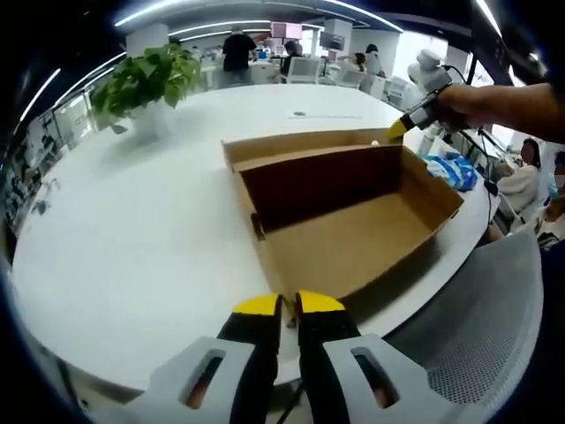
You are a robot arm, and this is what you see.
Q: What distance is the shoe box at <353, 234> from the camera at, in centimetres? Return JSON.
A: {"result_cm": 25}
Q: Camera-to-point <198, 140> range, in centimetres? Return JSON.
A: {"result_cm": 42}
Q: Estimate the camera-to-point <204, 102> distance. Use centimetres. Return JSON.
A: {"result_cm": 67}
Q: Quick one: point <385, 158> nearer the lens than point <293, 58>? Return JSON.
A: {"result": true}
